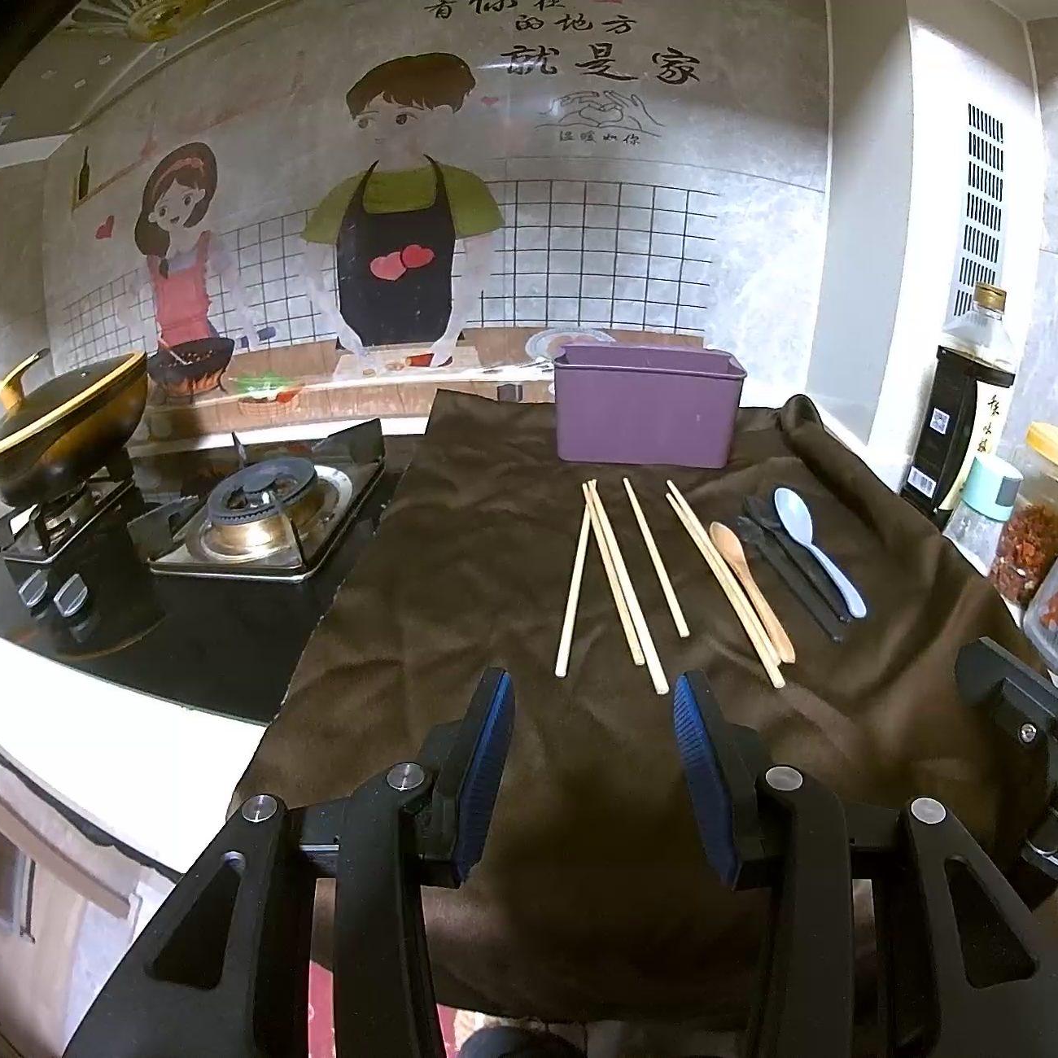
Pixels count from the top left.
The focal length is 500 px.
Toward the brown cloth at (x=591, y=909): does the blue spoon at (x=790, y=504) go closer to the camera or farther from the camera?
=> Closer
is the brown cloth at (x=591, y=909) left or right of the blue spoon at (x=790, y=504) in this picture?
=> Left
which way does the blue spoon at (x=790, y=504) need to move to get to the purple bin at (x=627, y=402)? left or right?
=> Left
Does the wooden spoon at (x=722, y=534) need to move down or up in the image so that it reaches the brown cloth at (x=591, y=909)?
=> Down
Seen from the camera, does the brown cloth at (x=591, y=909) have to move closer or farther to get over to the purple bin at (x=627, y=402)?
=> Farther
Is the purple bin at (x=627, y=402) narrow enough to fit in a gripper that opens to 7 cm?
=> No
